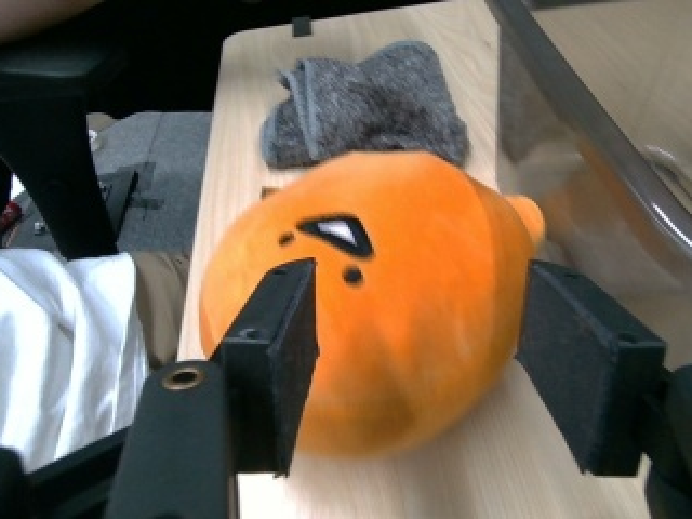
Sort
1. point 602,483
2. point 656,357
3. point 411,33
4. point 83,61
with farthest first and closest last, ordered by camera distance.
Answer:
1. point 411,33
2. point 83,61
3. point 602,483
4. point 656,357

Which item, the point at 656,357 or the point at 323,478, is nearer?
the point at 656,357

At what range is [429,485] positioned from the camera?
7.74 inches

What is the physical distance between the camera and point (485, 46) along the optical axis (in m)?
0.444

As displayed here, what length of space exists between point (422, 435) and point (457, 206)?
0.081 metres

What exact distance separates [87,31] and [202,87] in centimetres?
97.6

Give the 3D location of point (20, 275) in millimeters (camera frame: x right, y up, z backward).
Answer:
(-238, -12, -357)

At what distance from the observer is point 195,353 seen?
25.5cm

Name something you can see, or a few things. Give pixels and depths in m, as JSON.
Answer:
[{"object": "plush", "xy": [403, 282], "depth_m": 0.146}]

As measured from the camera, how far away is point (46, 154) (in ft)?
1.568

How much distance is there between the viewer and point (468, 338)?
151mm

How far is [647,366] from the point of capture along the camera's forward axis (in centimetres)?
6.6

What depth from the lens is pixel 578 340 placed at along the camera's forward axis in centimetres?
7.7

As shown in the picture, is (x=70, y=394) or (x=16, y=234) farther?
(x=16, y=234)

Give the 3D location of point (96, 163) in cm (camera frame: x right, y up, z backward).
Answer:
(-82.5, 31.9, -160.3)

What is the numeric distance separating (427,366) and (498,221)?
67 mm

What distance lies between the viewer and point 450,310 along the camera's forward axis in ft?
0.491

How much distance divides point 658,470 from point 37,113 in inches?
20.53
